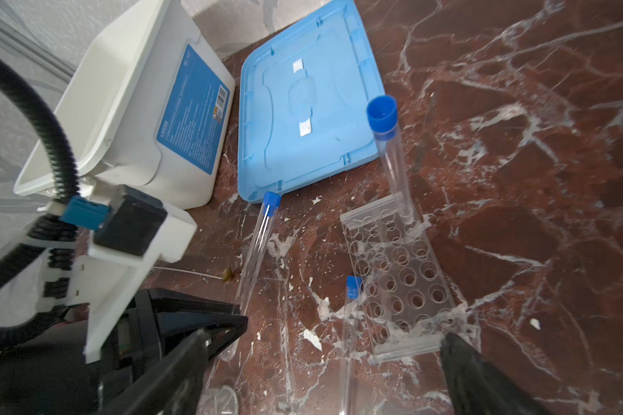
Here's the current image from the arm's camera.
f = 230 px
Q: To move the white bin located at [143, 110] to the centre of the picture, should it be slid right or left?
A: Right
Q: Would lifting the white bin located at [143, 110] straight up in the picture leave it on the right side of the image?
A: No
